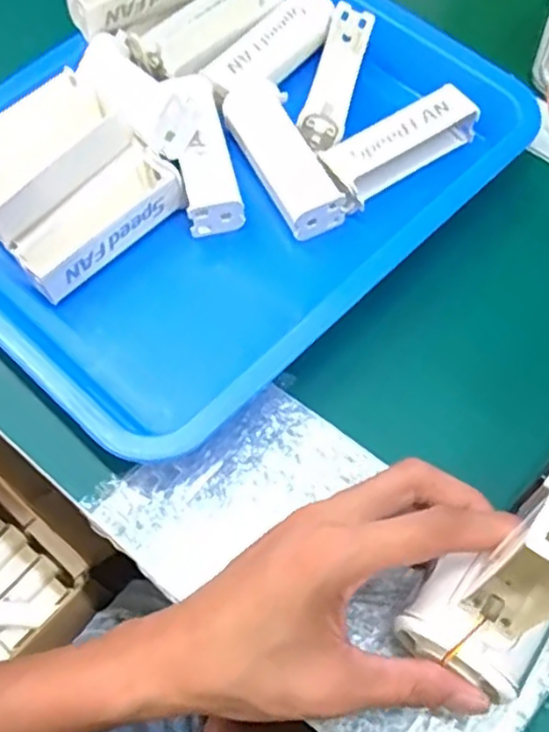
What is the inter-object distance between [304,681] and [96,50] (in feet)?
1.311

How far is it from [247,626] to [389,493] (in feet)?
0.268

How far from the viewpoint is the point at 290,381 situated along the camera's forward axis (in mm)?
386

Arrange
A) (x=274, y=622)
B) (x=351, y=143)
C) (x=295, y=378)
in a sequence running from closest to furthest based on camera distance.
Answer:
(x=274, y=622), (x=295, y=378), (x=351, y=143)

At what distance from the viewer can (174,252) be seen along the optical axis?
42.9cm

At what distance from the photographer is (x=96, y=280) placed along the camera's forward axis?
417mm

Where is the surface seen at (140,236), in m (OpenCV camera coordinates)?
(-0.079, -0.076, 0.424)

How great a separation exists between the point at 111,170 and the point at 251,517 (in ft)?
0.732

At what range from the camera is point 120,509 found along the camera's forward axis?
0.351 metres

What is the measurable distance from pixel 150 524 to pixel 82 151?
21.0cm

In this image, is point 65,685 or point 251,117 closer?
point 65,685

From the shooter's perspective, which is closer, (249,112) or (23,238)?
(23,238)

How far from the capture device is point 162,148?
1.381 ft

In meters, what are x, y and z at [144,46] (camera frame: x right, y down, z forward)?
(-0.081, -0.198, 0.461)

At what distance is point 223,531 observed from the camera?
34.6 centimetres

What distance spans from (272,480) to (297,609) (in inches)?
4.09

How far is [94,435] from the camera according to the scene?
1.102 ft

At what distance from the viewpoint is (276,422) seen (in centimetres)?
37.1

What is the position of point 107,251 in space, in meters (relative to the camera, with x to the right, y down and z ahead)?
(-0.095, -0.065, 0.410)

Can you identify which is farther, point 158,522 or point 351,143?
point 351,143

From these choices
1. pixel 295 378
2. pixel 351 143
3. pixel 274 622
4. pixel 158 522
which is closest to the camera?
pixel 274 622

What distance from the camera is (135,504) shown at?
13.83 inches

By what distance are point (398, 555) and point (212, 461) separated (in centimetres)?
12.9
